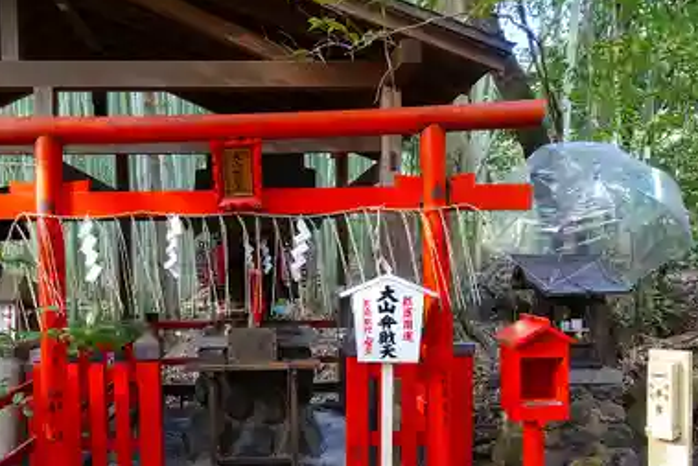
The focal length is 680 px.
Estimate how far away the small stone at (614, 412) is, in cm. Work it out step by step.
Edges: (599, 411), (625, 412)
True size ≈ 23.8 cm
Size in the image = √((625 - 599)² + (412 - 411)²) = 26 px
Distance = focal length · true size / size in the image = 680 · 23.8 / 26 = 622.5 cm
